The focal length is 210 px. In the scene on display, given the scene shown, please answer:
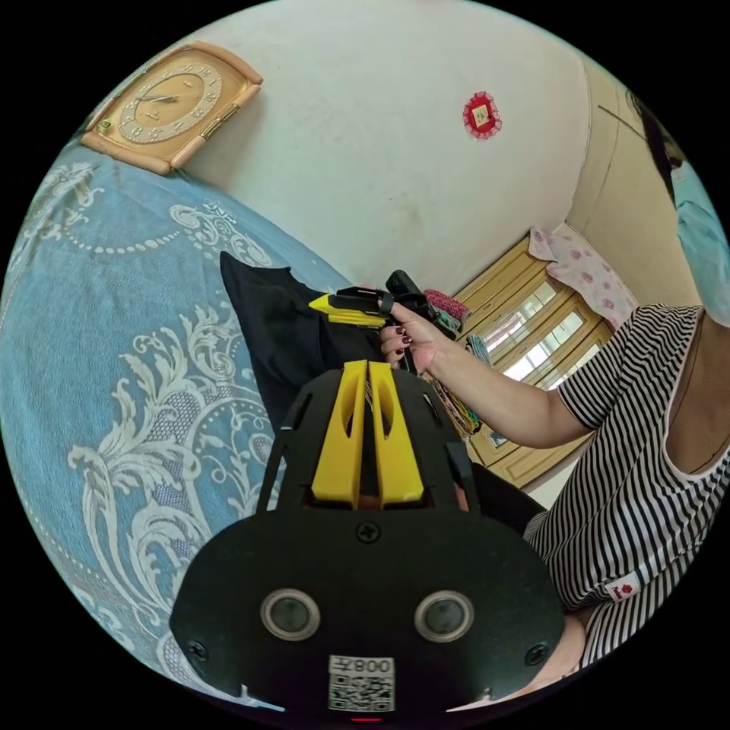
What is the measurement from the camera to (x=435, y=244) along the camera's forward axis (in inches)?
53.34

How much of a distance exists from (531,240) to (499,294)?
2.734ft

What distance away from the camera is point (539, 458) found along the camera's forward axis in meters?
1.652

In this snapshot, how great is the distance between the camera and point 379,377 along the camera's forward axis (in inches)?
4.25

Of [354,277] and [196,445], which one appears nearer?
[196,445]

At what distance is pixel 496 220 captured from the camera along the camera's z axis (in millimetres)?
1377

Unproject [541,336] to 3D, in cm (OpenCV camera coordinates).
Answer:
(179.9, -35.4, 175.5)

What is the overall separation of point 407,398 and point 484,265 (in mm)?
2539

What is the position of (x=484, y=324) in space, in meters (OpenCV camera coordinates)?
(1.221, -0.481, 1.988)

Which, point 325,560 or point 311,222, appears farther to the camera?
point 311,222

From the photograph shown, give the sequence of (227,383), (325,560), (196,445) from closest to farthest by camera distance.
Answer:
(325,560)
(196,445)
(227,383)

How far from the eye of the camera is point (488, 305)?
1.977 m

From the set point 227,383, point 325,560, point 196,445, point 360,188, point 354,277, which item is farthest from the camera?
point 354,277

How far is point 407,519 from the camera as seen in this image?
0.049 m

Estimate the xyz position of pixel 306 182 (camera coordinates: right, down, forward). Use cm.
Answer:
(-24.1, -75.3, 63.8)

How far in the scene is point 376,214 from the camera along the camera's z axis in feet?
3.076

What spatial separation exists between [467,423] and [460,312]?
98.7 centimetres

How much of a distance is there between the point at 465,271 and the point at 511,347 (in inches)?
35.77

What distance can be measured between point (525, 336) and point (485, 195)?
4.644 feet

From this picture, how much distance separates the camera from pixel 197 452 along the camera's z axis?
128 millimetres

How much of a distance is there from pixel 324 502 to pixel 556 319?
2627 millimetres

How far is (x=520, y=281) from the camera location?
1821mm

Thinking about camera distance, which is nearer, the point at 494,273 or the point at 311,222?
the point at 311,222
